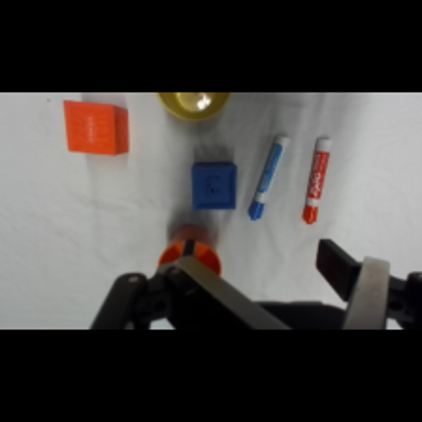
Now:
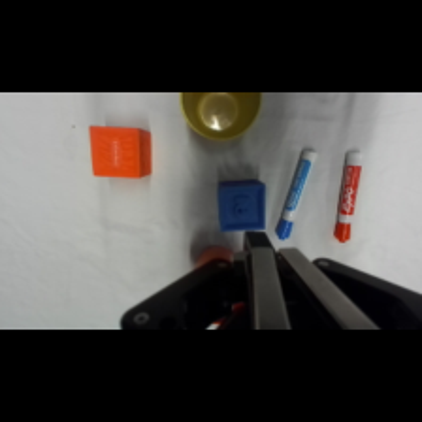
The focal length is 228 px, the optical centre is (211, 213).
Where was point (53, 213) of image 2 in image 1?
[30, 188]
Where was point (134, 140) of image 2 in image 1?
[109, 117]
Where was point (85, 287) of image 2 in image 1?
[64, 261]
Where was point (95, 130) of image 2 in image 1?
[69, 105]
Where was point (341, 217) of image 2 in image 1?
[309, 200]
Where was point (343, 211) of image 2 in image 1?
[311, 195]
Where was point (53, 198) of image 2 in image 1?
[29, 173]
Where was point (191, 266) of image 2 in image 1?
[167, 243]
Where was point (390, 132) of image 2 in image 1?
[358, 121]
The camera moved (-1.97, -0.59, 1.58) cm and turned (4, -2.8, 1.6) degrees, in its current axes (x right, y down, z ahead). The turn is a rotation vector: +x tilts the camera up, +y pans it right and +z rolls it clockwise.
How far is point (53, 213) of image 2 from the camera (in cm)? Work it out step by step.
Same point in image 1: (30, 188)
Lens distortion: small
Without the rotation = (30, 188) rotated by (-4, 2.8, -1.6) degrees = (48, 209)
Shift in x = 48 - 53 = -5 px, too small to triangulate
Depth ~ 33.4 cm
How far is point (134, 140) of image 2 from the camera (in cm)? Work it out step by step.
Same point in image 1: (109, 117)
Lens distortion: small
Without the rotation = (109, 117) rotated by (-4, 2.8, -1.6) degrees = (122, 140)
Shift in x = 122 - 134 = -12 px
Pixels from centre = 122 - 211 = -89 px
Depth = (focal length * move right - pixels from centre * move ahead) / shift = (228 * (-1.97) - (-89) * 1.58) / (-12) = (-449.16 - (-140.62)) / (-12) = -308.54 / (-12) = 25.7 cm
